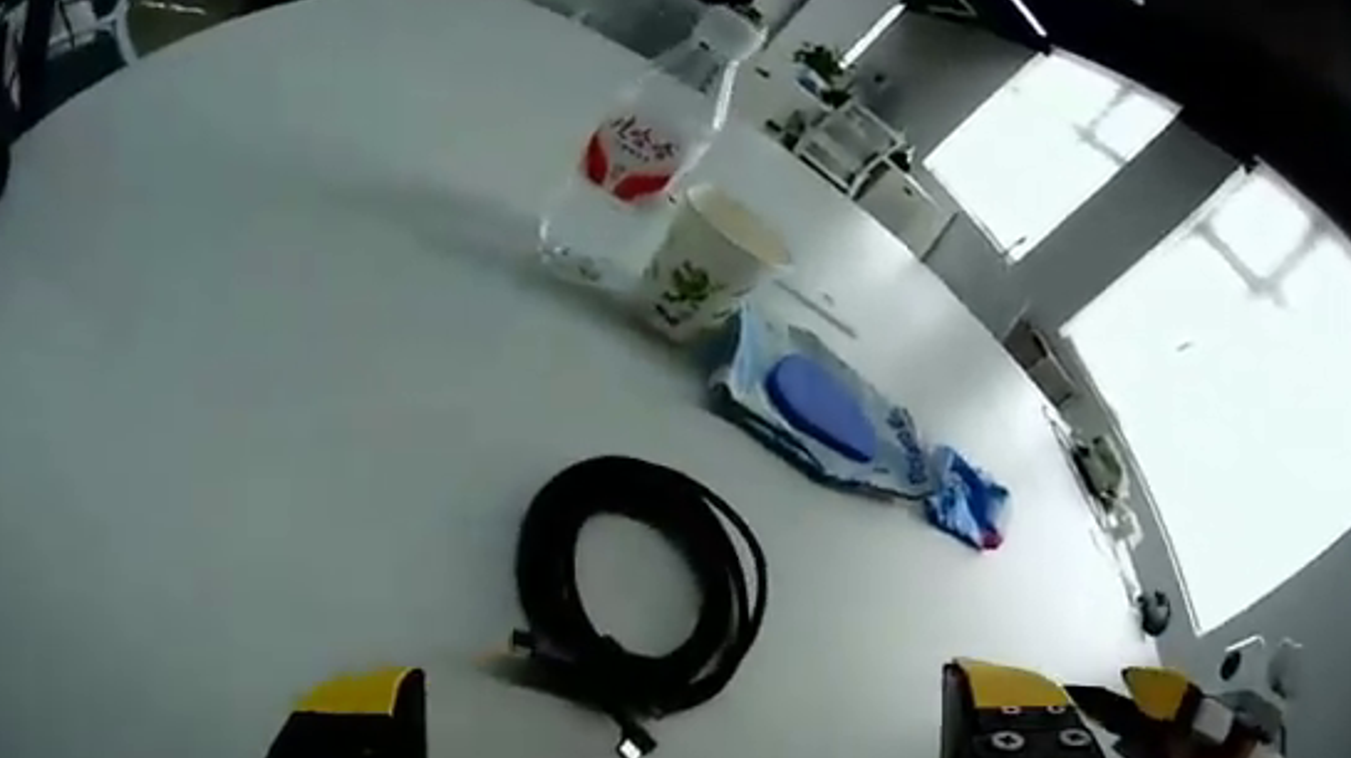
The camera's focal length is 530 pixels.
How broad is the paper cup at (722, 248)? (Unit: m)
0.055 meters
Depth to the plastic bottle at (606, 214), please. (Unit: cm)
About 25.4 centimeters.
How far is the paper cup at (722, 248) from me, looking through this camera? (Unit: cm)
It's roughly 25.8 centimeters from the lens.
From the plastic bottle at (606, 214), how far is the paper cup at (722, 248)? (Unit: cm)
About 6.4 centimeters.
